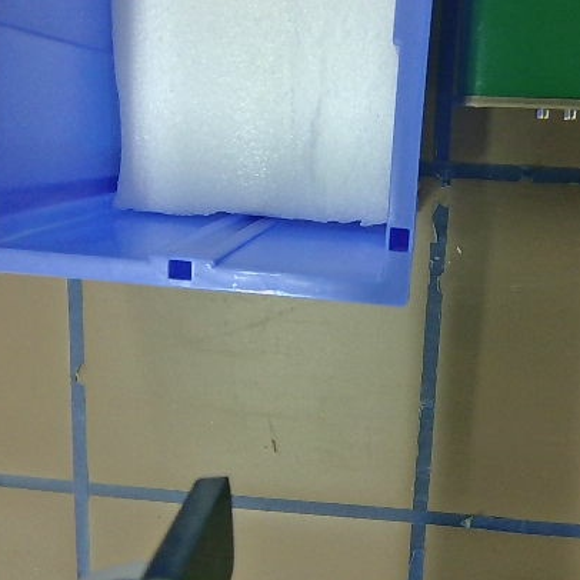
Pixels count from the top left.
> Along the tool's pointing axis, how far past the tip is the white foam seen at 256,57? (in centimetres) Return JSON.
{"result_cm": 24.3}
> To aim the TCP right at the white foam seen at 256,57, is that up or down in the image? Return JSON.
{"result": "up"}
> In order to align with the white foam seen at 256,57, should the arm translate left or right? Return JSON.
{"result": "left"}
